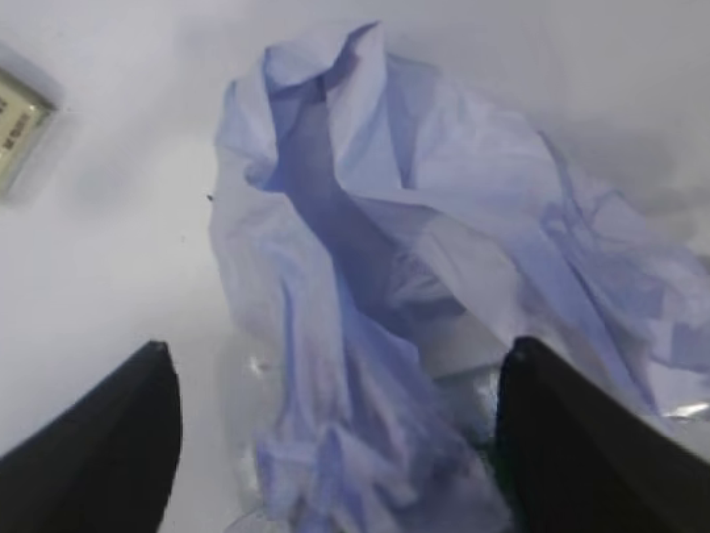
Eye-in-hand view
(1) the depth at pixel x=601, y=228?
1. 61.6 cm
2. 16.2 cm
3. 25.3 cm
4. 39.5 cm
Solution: 2.
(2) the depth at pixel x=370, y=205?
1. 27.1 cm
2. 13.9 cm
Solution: 2.
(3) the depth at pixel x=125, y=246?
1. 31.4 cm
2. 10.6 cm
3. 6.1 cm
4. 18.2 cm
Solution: 4.
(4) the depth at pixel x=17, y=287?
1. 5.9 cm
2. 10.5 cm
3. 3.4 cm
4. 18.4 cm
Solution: 4.
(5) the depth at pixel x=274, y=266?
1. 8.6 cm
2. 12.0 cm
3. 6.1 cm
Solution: 2.
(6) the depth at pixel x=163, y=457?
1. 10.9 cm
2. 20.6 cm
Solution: 1.
